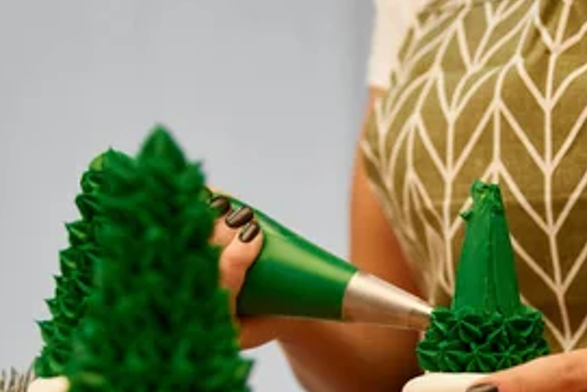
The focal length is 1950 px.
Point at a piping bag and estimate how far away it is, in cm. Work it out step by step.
Pixel: (319, 284)
Edges: (215, 193), (429, 321)
Span in the image = sqrt((429 - 215)^2 + (321 - 193)^2) = 249 px
Real span ≈ 12.1 cm
Distance = focal length * real span / span in the image = 1950 * 12.1 / 249 = 94.8 cm
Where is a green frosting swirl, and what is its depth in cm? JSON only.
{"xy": [157, 306], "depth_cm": 67.4}
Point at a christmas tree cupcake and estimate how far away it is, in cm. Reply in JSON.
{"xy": [161, 390], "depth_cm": 66.5}
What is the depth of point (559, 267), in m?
1.042
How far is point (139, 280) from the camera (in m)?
0.673
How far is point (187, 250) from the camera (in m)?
0.677
